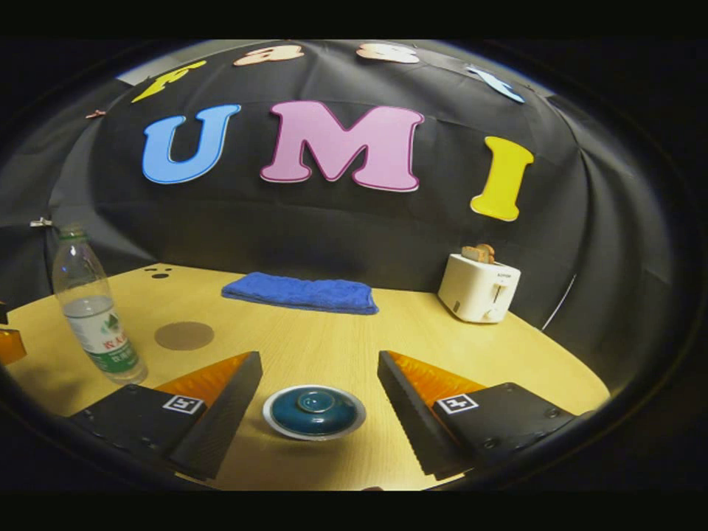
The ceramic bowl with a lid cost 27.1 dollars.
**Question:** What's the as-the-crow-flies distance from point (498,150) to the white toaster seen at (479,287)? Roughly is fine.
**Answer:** 445 mm.

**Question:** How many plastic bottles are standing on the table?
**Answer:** One

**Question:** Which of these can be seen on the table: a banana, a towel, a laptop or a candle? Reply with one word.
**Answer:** Towel

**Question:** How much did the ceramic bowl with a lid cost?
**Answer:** 27.1 dollars

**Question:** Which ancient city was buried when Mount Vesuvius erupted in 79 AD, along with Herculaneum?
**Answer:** Pompeii

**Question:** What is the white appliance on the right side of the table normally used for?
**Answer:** Toasting bread

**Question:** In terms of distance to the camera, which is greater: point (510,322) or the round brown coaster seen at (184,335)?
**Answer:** Point (510,322).

